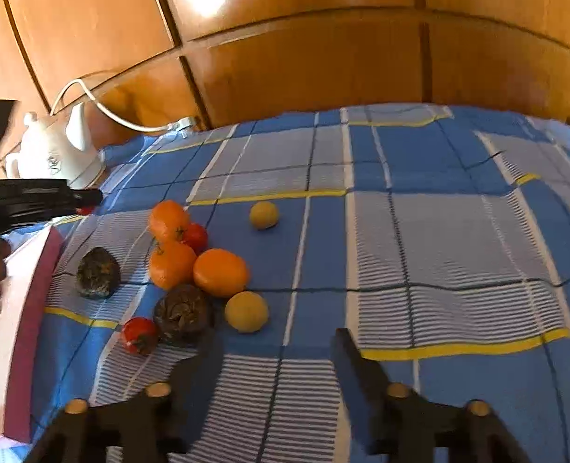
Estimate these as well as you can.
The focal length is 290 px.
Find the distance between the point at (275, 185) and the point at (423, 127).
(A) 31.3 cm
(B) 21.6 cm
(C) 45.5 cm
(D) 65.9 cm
(B)
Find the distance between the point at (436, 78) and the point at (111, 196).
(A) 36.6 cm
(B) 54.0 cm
(B)
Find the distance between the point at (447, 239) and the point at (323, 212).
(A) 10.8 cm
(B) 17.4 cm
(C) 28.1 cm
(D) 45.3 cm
(A)
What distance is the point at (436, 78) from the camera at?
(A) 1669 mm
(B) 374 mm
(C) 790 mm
(B)
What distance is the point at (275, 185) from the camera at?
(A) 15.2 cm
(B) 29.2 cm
(B)
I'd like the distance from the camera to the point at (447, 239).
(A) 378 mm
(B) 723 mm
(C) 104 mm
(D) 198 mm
(D)
